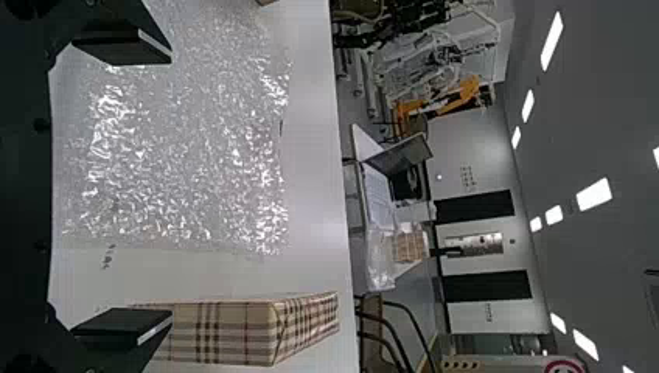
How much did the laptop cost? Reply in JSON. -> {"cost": null, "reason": "The photo can't show what the laptop cost."}
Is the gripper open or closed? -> The gripper is open, with its two dark fingers spread wide apart.
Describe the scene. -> The view is turned on its side and shows a white table with a sheet of clear bubble wrap and a plaid-patterned box on it. Beyond the table is a room with an open laptop on another table, some chairs, and an orange robot arm among other equipment. Bright rectangular lights line the grey ceiling.
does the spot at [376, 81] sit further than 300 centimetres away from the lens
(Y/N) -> Y.
